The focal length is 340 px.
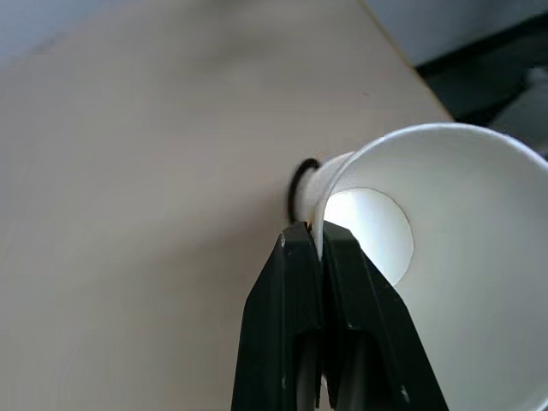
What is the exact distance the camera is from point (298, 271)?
0.068m

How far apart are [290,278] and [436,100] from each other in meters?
0.328

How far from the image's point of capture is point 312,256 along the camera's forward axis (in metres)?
0.071

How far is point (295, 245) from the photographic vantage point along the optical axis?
0.074m

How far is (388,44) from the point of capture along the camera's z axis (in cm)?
36.7

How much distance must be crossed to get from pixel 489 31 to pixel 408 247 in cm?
119.1

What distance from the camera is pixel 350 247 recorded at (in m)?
0.074

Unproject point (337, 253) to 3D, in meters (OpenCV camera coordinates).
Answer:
(0.014, 0.010, 0.072)

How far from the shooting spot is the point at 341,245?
0.075 m

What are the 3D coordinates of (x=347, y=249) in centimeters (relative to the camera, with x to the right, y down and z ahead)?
(1.6, 0.9, 7.3)

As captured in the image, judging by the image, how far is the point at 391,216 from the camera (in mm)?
151

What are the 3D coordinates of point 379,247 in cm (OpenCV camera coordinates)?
(4.7, 1.8, 15.1)

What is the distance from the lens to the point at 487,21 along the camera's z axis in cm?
98.5

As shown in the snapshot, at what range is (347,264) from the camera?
2.75 inches
